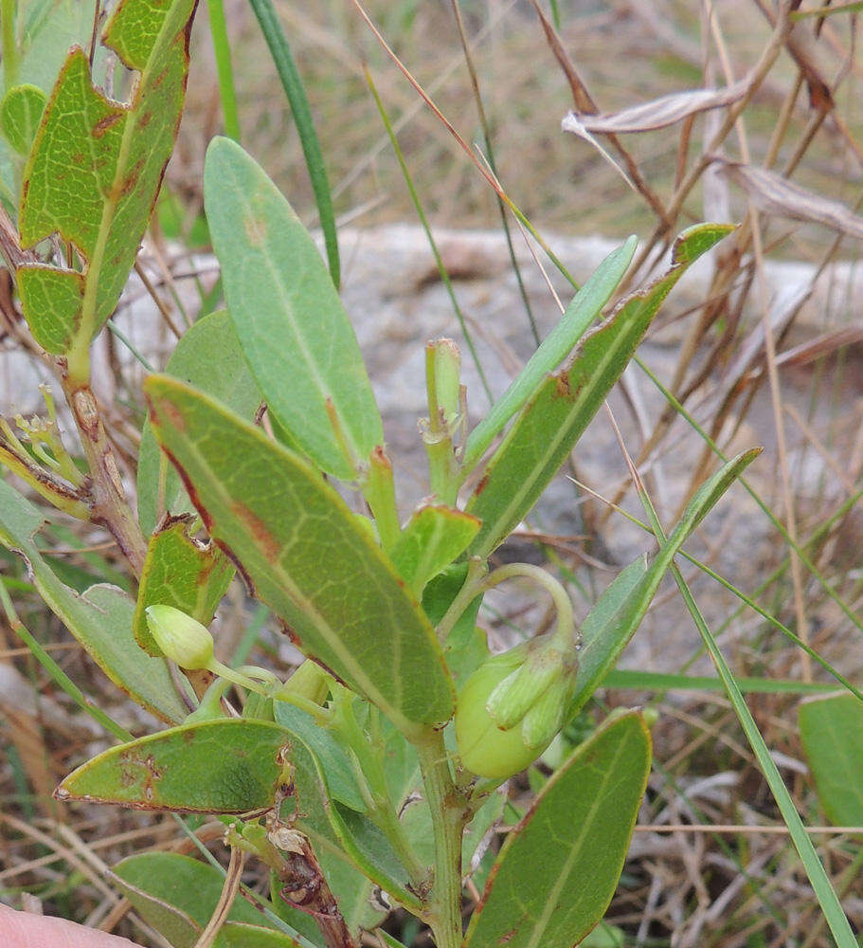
In this image, the depth of the green seed pod seen at (514, 702) is roughly 16.5 centimeters.
The longest visible dimension of the leaf with brown spots seen at (304, 555) is 4.3 centimeters.
The depth of the leaf with brown spots seen at (304, 555) is 15.6 centimeters.
A ruler laid along the green seed pod seen at (514, 702) would read about 1.6 centimeters.
In reality, the green seed pod seen at (514, 702) is 1.1 centimeters wide.
